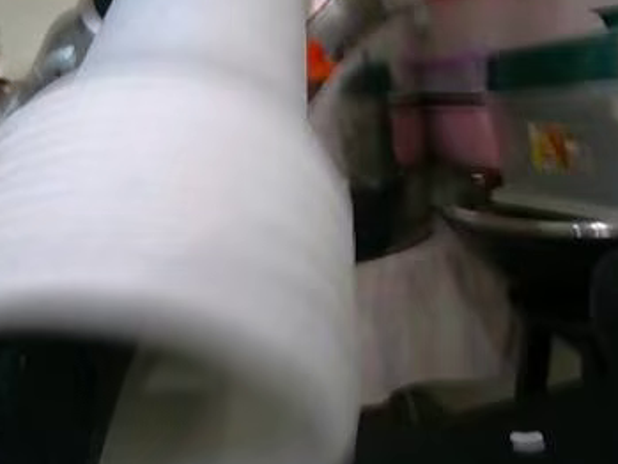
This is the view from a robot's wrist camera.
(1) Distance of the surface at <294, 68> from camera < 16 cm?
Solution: Yes
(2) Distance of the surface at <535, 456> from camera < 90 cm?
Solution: Yes
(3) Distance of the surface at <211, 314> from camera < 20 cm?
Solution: Yes
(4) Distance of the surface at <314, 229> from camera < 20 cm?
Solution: Yes
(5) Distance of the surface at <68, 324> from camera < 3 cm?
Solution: No
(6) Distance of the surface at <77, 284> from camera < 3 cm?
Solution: No
